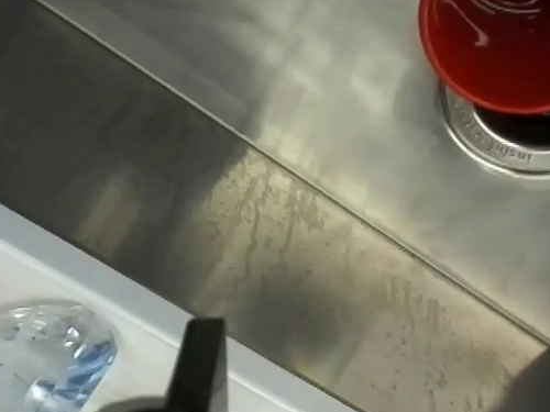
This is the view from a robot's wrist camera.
> How far is the surface at (366, 289) to the surface at (84, 269), in centimetres? Use a full sentence.
Measured in 3D, the distance from the surface at (366, 289) to the surface at (84, 269) is 22.1 centimeters.
> Straight-line distance, the surface at (87, 97) to the surface at (90, 279), in centimetres? Use a full sentence.
Measured in 3D, the distance from the surface at (87, 97) to the surface at (90, 279) is 14.3 centimeters.
> Range to the surface at (90, 279), in centimetres? Use a full sentence.
The camera sees the surface at (90, 279) at a depth of 36.2 centimeters.
